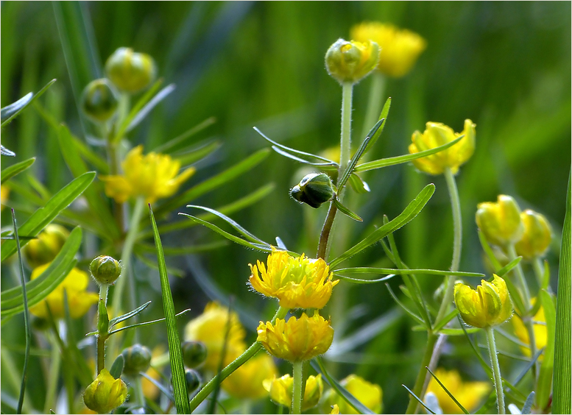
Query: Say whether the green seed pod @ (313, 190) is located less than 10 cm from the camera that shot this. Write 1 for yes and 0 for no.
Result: 0
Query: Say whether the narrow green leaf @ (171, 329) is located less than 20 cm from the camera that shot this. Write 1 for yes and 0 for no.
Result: 1
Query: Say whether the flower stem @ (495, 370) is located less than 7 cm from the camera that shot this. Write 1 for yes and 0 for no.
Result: 0
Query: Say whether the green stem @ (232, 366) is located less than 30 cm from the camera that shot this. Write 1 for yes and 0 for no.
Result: 1
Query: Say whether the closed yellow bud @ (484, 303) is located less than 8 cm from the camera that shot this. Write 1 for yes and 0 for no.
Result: 0
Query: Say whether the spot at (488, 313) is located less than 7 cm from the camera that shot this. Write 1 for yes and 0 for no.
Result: 0
